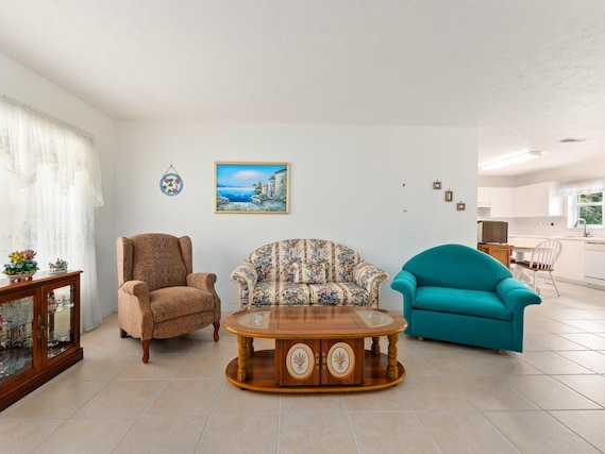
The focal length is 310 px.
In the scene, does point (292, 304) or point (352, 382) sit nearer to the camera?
point (352, 382)

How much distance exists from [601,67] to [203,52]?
336 cm

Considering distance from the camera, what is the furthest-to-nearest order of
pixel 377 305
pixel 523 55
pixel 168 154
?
pixel 168 154 > pixel 377 305 > pixel 523 55

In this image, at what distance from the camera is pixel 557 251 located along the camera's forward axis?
533cm

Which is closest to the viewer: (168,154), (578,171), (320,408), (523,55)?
(320,408)

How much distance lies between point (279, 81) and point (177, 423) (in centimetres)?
287

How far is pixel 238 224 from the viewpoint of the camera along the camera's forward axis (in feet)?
13.9

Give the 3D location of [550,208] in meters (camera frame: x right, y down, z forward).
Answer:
(5.54, -0.41, 7.14)

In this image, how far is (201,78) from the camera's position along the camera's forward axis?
9.67 ft

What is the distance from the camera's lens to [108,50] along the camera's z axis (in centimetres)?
246

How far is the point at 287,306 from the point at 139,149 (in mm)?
2937

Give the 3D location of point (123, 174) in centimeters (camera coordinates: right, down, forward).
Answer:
(-240, -70, 416)

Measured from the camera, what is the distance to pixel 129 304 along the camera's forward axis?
9.58 feet

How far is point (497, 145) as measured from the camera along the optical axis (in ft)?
17.2

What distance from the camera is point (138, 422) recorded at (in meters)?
1.86

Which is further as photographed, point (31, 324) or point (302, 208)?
point (302, 208)

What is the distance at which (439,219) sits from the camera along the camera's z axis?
4.45 m

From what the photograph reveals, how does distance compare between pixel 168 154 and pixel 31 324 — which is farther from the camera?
pixel 168 154

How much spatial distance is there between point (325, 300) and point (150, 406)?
1814 millimetres

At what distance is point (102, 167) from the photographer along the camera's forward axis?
392cm

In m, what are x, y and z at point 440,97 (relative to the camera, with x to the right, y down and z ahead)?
(1.48, -1.39, 3.39)

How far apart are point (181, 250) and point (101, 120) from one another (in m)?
1.97

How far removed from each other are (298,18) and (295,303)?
8.08ft
